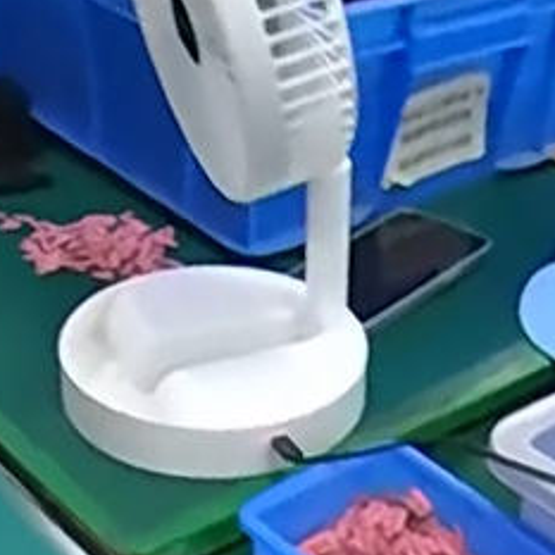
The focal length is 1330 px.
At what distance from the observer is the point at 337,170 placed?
0.638m

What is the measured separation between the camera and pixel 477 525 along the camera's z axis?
0.590 m

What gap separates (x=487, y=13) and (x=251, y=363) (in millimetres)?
278

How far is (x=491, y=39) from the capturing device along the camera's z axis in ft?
2.735

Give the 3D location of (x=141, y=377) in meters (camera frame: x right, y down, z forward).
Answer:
(-0.071, 0.052, 0.694)

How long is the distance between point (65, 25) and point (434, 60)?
24.3cm

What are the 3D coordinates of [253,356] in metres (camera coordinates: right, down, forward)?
(-0.012, 0.041, 0.690)

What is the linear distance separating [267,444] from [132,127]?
27.7 cm

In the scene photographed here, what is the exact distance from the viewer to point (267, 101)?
0.536 m

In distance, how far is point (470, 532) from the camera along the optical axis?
0.587m

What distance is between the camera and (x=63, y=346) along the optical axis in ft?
2.266

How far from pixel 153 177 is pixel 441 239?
201 millimetres

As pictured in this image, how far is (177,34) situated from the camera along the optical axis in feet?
1.963

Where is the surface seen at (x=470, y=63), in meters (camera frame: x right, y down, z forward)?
(0.119, -0.131, 0.830)

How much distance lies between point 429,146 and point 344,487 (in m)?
0.321

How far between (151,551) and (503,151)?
1.407 feet

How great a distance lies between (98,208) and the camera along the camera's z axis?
34.43 inches

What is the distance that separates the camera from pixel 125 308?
2.372ft
